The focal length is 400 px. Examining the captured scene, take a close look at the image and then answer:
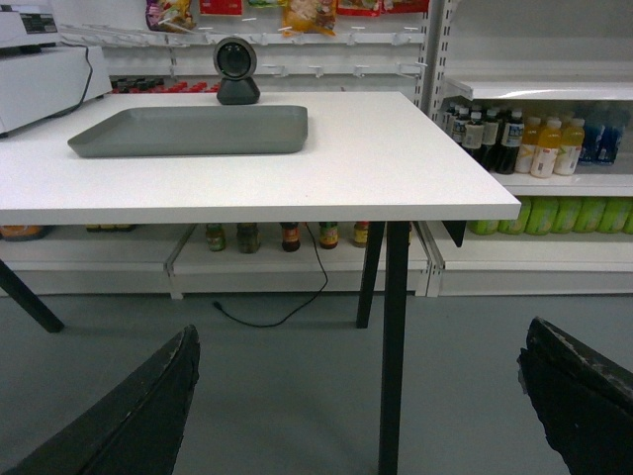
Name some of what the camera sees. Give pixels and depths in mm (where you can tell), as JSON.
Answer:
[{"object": "checkout", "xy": [376, 168], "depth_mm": 549}, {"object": "silver tray", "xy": [189, 130]}]

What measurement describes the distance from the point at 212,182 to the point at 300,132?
0.252 metres

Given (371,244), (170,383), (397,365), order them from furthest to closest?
(371,244) → (397,365) → (170,383)

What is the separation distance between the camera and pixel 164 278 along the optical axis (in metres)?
1.444

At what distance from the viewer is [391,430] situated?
826 mm

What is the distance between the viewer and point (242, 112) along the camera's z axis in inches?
31.20

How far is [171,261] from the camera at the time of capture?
144.3 centimetres

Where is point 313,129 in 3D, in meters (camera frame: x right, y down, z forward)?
(-0.019, -0.213, 0.726)

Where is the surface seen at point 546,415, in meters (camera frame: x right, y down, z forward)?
(0.051, 0.039, 0.090)

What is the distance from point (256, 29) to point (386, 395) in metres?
1.280

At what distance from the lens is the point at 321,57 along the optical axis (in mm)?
1454

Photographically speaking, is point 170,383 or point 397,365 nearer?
point 170,383

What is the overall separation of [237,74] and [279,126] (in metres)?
0.250

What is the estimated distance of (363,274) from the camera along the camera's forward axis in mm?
1171

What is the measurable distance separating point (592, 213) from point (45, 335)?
203.6 centimetres

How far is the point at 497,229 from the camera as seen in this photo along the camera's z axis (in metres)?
1.571

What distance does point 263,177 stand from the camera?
52.3cm

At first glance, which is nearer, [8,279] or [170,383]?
[170,383]
